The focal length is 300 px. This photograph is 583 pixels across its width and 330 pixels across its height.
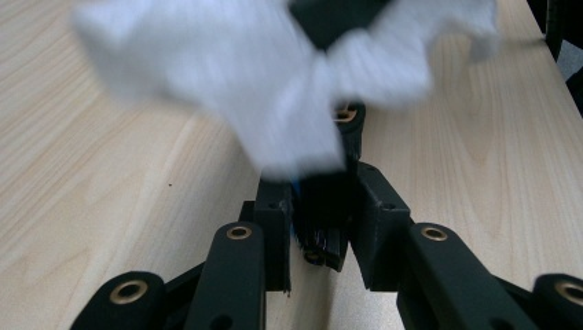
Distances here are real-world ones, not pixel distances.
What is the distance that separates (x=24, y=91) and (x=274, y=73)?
19.4cm

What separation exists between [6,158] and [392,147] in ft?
0.650

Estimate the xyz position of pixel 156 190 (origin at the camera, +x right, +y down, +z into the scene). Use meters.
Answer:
(-0.064, 0.012, 0.141)

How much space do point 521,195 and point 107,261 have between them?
193 millimetres

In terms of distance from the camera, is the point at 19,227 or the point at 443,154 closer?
the point at 19,227

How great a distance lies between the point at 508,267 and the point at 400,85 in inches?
4.11

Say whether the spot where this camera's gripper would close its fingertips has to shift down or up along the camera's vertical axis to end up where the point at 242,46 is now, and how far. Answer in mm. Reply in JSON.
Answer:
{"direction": "up", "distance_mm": 32}

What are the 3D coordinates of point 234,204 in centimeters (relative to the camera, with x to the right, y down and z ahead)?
(-2.6, 1.8, 13.8)

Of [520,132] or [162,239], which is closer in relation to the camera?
[162,239]

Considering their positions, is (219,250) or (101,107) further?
(101,107)

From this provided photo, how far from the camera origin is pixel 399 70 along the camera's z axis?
7.1 cm

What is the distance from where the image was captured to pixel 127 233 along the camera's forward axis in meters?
0.128

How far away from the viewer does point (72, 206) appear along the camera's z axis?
0.439 feet

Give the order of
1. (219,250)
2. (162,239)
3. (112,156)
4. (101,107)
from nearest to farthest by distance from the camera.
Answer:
(219,250) < (162,239) < (112,156) < (101,107)

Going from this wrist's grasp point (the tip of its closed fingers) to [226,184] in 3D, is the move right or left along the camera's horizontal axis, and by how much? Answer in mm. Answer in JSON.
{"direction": "left", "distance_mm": 41}

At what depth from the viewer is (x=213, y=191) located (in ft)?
0.465

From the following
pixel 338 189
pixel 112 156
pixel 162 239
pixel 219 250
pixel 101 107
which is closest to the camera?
pixel 219 250

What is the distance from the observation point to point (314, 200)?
84 mm

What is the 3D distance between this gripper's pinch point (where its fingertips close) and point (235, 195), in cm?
4.6

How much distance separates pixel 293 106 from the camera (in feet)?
0.226

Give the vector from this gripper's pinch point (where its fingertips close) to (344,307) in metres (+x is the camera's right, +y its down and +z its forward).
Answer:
(0.011, 0.047, 0.000)

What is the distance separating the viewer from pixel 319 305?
4.48 inches

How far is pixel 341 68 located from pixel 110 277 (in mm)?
117

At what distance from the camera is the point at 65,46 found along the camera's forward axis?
20.5 centimetres

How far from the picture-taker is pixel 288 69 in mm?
67

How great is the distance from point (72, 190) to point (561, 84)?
30.4 cm

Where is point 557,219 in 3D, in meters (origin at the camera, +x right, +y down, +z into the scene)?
(0.126, 0.026, 0.140)
